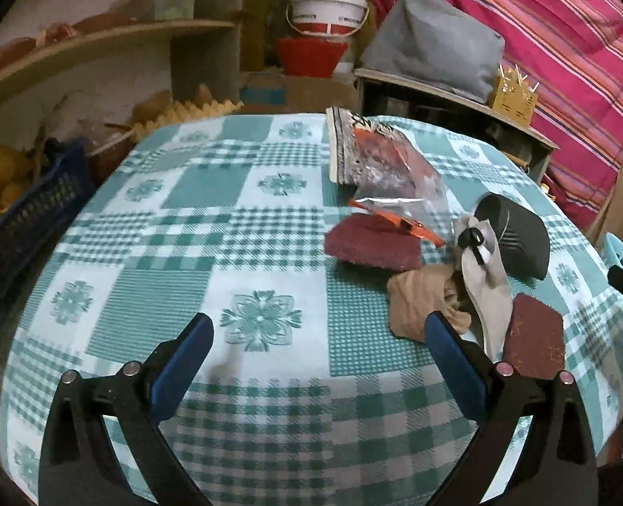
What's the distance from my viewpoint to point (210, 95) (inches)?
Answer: about 24.3 inches
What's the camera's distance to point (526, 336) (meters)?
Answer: about 0.127 meters
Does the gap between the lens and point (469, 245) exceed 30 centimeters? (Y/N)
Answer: N
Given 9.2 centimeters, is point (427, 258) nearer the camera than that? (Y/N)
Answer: N
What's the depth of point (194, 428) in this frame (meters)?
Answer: about 0.098 meters
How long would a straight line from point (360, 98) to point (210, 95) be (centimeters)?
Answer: about 46.3 centimeters
